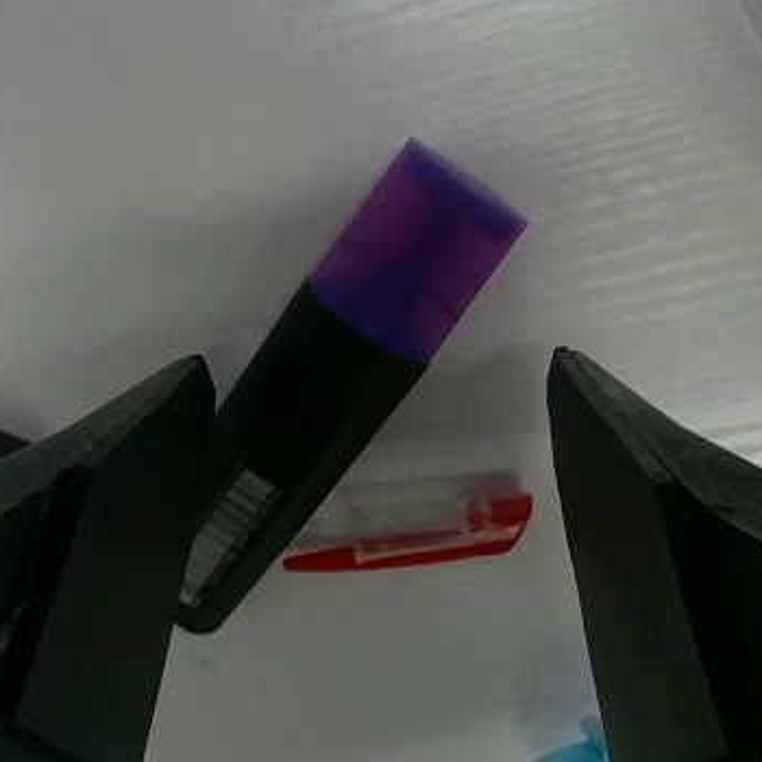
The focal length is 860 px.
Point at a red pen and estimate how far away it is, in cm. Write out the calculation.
Position in the image: (384, 525)
Opposite edges: (404, 482), (410, 565)
Size in pixels = √((410 − 404)² + (565 − 482)²) = 83 px
Physical size ≈ 1.7 cm
Depth = focal length × physical size / size in pixels = 860 × 1.7 / 83 = 17.6 cm
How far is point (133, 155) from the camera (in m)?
0.16
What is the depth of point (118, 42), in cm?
16.0
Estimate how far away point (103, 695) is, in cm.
9.6
